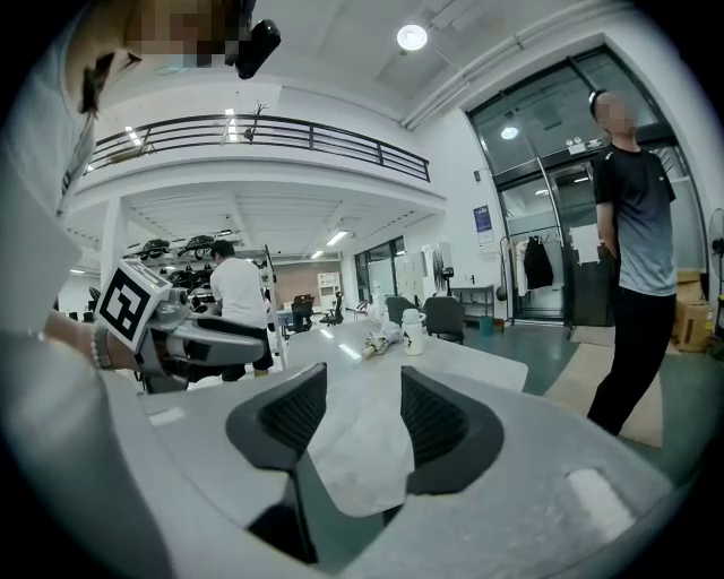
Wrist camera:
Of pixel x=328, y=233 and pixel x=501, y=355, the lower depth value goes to pixel x=501, y=355.
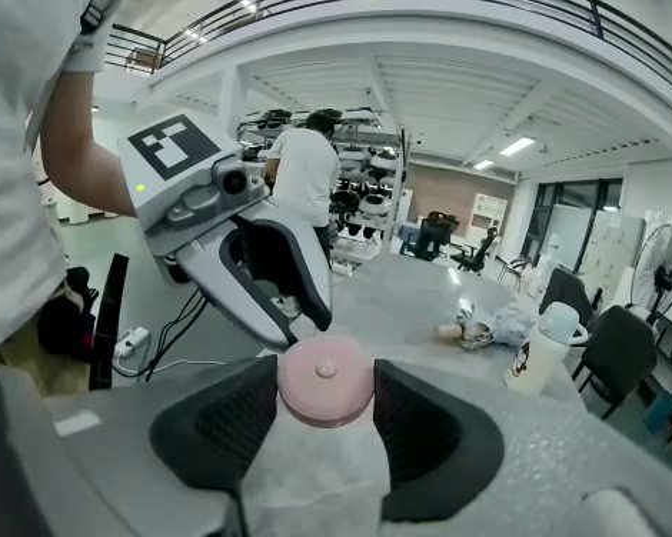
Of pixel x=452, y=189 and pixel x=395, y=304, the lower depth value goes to pixel x=395, y=304.
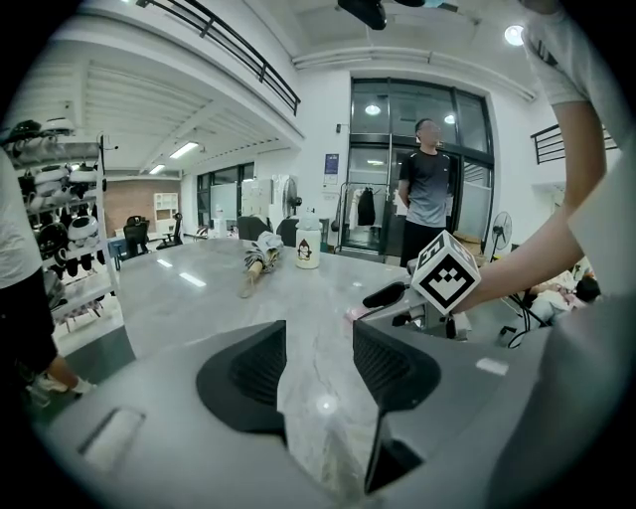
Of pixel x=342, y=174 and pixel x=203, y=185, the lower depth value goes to pixel x=342, y=174.
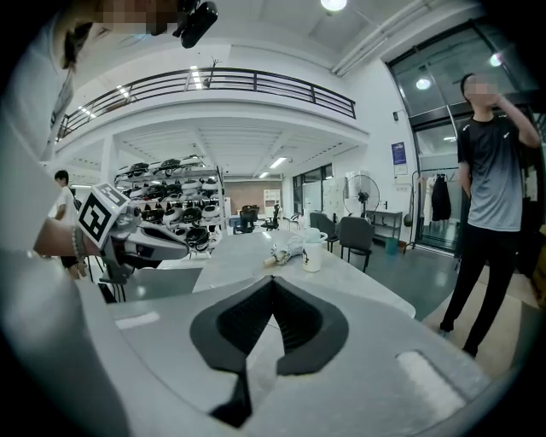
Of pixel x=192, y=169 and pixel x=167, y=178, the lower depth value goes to pixel x=192, y=169.
